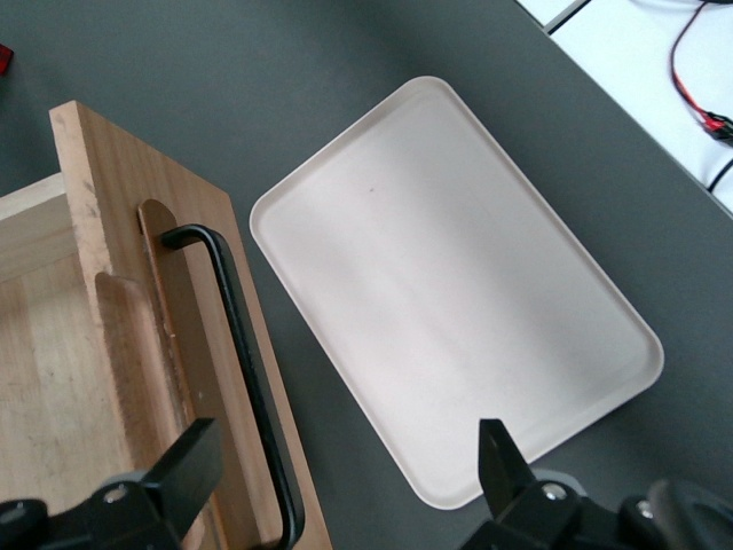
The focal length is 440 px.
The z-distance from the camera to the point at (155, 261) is 8 inches.
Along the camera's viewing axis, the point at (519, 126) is 18 inches out.
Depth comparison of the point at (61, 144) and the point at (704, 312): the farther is the point at (704, 312).
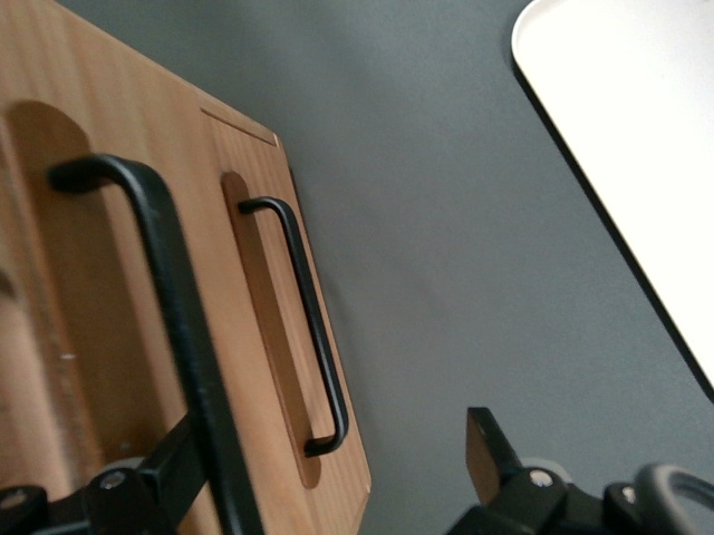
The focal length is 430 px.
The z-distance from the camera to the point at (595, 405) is 14 inches.
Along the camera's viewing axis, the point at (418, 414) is 16 inches out.
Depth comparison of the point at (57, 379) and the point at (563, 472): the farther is the point at (563, 472).
